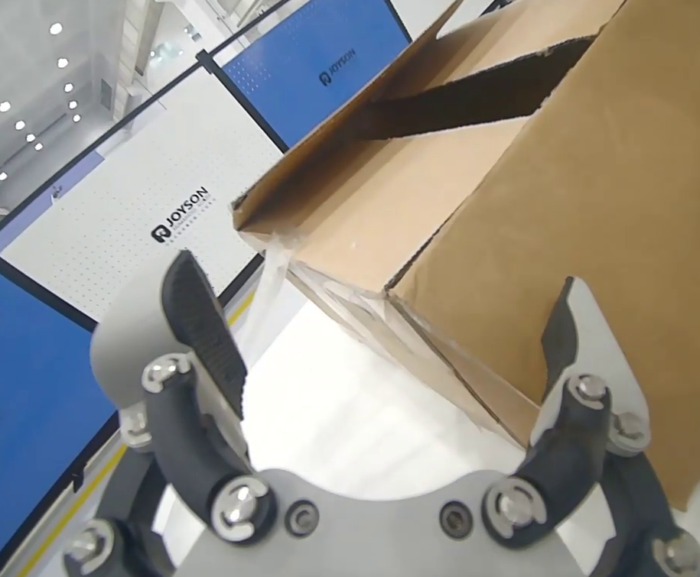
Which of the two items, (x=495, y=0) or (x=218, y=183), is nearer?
(x=218, y=183)

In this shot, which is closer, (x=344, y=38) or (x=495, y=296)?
(x=495, y=296)

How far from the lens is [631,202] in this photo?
135mm

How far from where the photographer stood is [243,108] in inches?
89.96

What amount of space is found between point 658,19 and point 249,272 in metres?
2.480

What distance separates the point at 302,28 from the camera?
2395 millimetres

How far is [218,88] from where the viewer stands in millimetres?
2183

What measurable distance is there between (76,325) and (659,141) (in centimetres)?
243.7

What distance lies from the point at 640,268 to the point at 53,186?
239.6cm

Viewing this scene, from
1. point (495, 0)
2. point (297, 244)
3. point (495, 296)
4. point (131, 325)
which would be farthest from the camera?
point (495, 0)

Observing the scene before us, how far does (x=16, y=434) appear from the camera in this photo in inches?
74.94

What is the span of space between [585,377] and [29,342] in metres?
2.458

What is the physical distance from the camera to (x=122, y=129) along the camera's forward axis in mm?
1960

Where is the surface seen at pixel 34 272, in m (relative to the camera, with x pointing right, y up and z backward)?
(-1.562, 0.078, -1.856)

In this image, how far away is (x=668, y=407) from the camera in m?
0.125

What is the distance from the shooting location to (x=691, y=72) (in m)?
0.146

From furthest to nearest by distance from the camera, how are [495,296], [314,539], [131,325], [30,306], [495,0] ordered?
[495,0] → [30,306] → [495,296] → [131,325] → [314,539]

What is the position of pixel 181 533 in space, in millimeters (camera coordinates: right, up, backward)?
(-166, -241, -376)

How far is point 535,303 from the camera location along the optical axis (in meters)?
0.126

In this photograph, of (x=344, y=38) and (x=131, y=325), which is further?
(x=344, y=38)

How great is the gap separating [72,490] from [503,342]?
2736mm

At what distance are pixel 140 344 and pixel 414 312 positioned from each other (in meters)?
0.084

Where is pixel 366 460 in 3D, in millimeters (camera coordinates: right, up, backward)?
(14, -136, -295)
